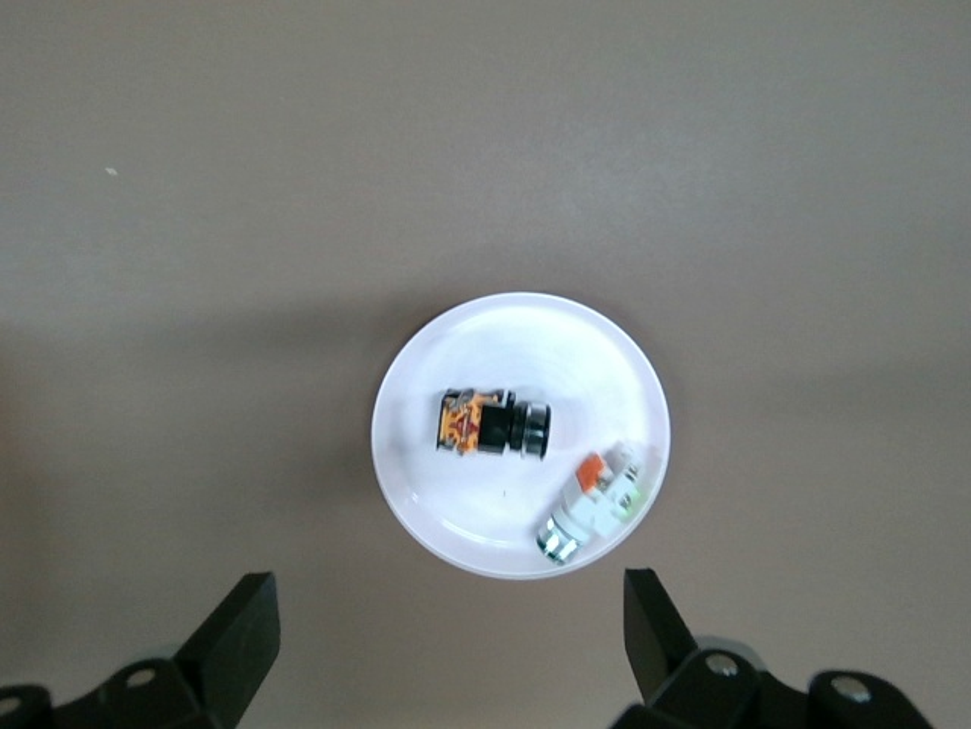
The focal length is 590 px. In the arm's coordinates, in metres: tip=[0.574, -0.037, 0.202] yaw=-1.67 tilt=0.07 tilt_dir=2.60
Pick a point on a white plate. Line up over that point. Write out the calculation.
White plate: at (477, 508)
Going straight down, the gripper lands at: (476, 411)
Offset right in the image ~ -0.002 m
Offset up in the image ~ -0.073 m
Image right, in the arm's axes = (cos(yaw), sin(yaw)) = (cos(-1.67), sin(-1.67)) = (-0.099, -0.995)
Image up, in the arm's axes = (-sin(yaw), cos(yaw)) = (0.995, -0.099)
Move = offset right * image right + offset up * image up = -0.002 * (-0.099, -0.995) + (-0.073) * (0.995, -0.099) = (-0.072, 0.009) m
New position = tip + move = (0.574, -0.037) + (-0.072, 0.009) = (0.502, -0.028) m
Length of the move = sqrt((-0.072)**2 + 0.009**2) = 0.073 m
Lined up before the move (within 0.02 m)? 0.073 >= 0.02, so no
